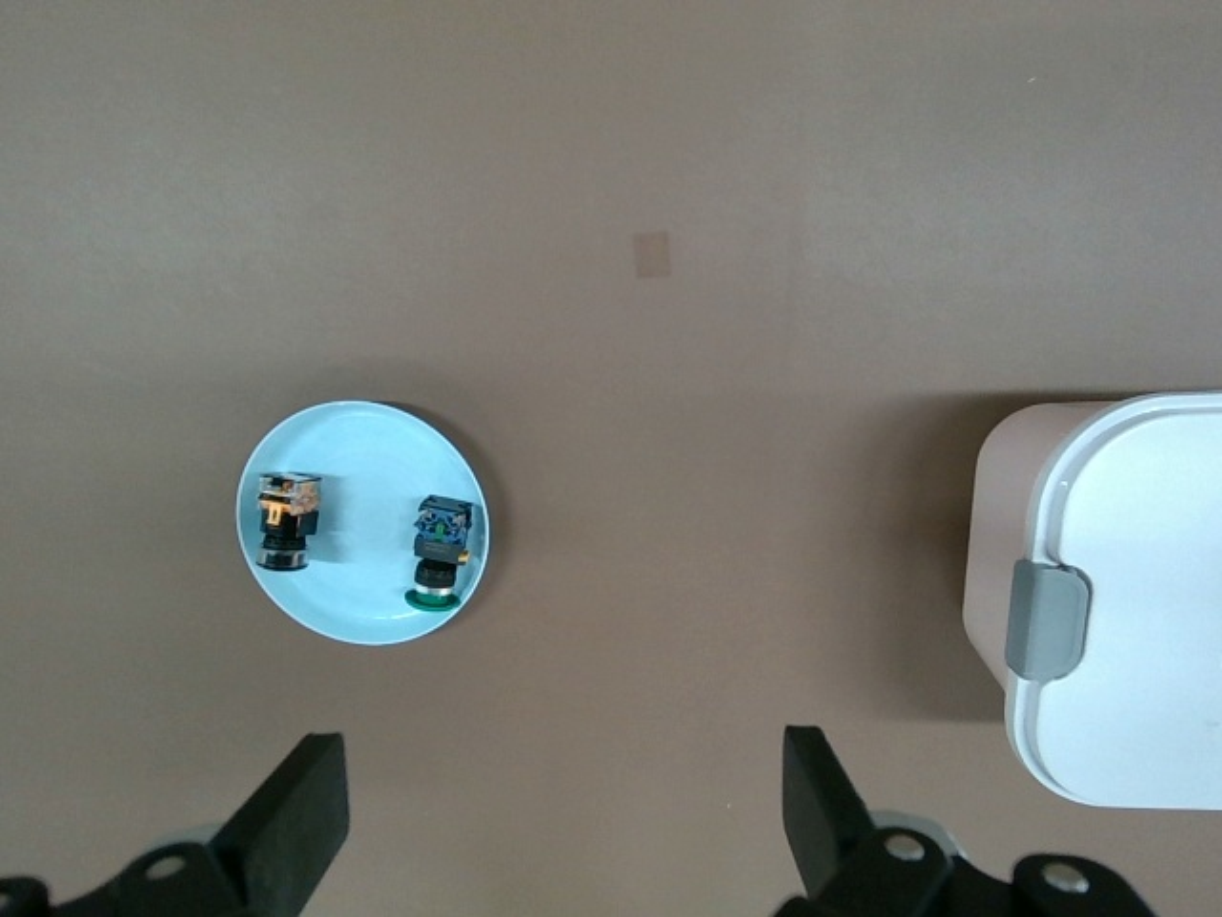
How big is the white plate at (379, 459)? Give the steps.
True size ≈ 17.9 cm
Edge pixels: (237, 523), (487, 523)
Apparent size = 487 − 237 = 250 px
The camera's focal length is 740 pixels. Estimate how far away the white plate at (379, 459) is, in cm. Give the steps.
Distance = focal length × true size ÷ apparent size = 740 × 17.9 ÷ 250 = 53.0 cm
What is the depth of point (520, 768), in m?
0.589
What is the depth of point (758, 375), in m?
0.510
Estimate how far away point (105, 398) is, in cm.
53.0
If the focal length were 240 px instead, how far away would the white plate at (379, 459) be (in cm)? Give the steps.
Distance = focal length × true size ÷ apparent size = 240 × 17.9 ÷ 250 = 17.2 cm
